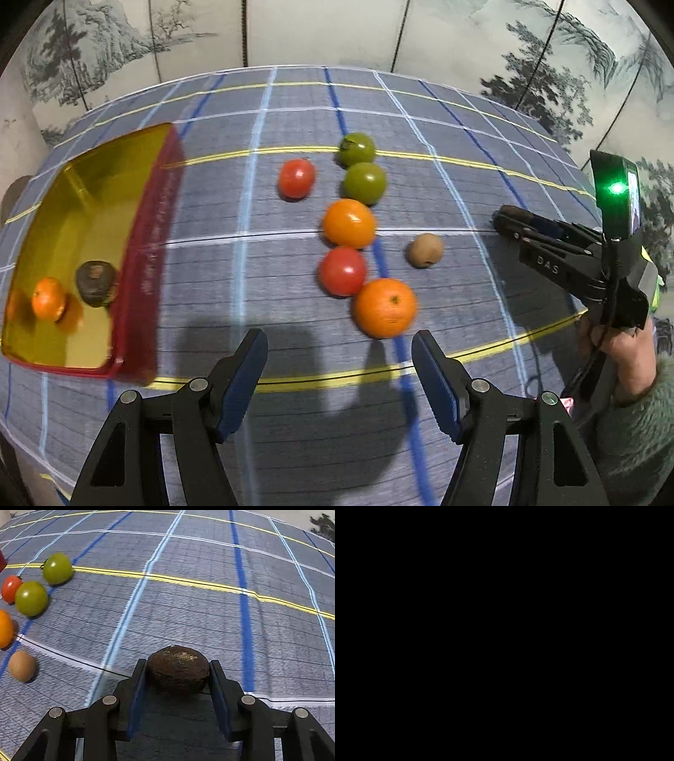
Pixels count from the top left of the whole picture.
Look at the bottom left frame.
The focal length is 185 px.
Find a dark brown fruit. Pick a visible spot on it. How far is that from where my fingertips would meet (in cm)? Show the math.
Where the fingertips would meet: pixel (179, 668), depth ≈ 12.9 cm
Dark brown fruit: pixel (178, 669), depth ≈ 10.2 cm
Ahead = object depth - fingertip depth = 10.2 - 12.9 = -2.7 cm
Right of the fingertips ≈ -0.1 cm
Down from the fingertips ≈ -0.7 cm
Straight-line distance = √(ahead² + right² + down²) = √((-2.7)² + (-0.1)² + (-0.7)²) = 2.8 cm
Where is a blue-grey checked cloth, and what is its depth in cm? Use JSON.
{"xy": [209, 608], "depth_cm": 16.8}
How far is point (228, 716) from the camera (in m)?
0.069
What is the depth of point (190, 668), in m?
0.103
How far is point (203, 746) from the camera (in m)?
0.094
